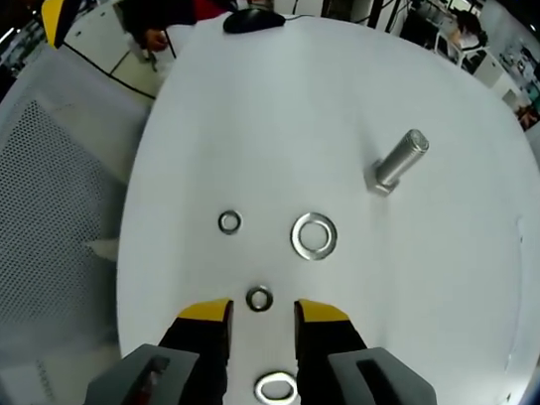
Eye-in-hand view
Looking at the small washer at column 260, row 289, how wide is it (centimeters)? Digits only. 1.8
